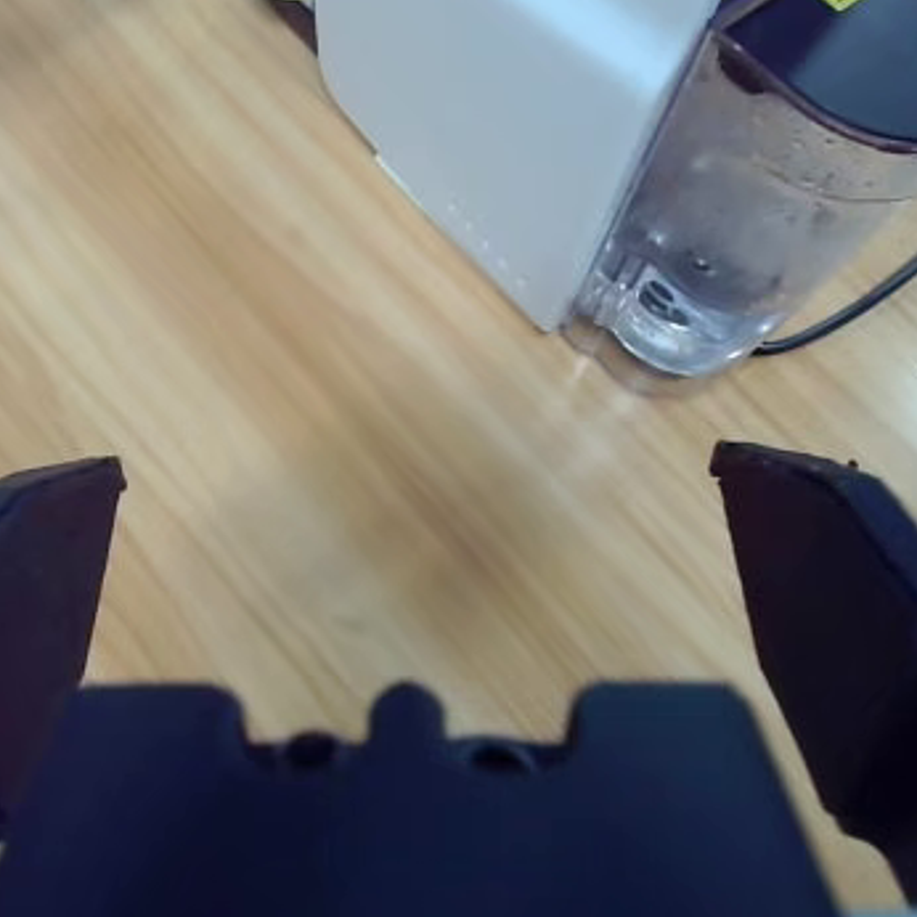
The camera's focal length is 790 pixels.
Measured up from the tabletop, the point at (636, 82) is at 14 cm.
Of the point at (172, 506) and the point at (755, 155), the point at (755, 155) is higher.
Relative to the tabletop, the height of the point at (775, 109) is 16 cm.
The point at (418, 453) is 0 cm above the tabletop.
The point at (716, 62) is 16 cm above the tabletop.
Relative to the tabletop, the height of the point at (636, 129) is 13 cm.
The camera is 32 cm above the tabletop.
